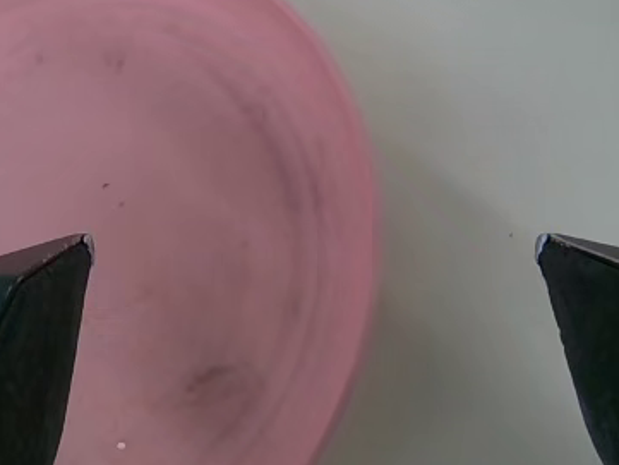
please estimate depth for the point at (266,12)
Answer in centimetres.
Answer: 19.9
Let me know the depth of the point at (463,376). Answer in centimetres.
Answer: 16.9
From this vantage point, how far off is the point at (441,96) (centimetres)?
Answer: 19.1
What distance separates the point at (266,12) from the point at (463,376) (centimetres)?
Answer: 11.6
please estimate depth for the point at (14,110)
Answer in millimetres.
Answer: 223
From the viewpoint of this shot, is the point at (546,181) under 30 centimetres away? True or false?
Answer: true
